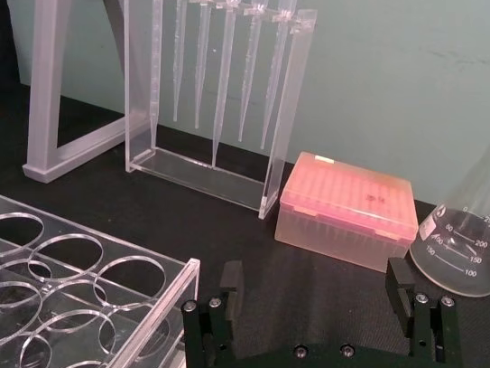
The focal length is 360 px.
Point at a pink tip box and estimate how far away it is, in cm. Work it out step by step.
Location: (347, 211)
Endpoints: (282, 195), (415, 232)
Size in pixels = sqrt((415 - 282)**2 + (232 - 195)**2) = 138 px
True size ~ 11.2 cm
Distance from the camera = focal length * true size / size in pixels = 360 * 11.2 / 138 = 29.2 cm
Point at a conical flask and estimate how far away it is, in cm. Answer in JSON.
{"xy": [476, 221], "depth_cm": 28.7}
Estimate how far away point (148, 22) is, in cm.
31.0
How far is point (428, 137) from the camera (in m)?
0.712
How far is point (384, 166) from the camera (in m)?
0.768
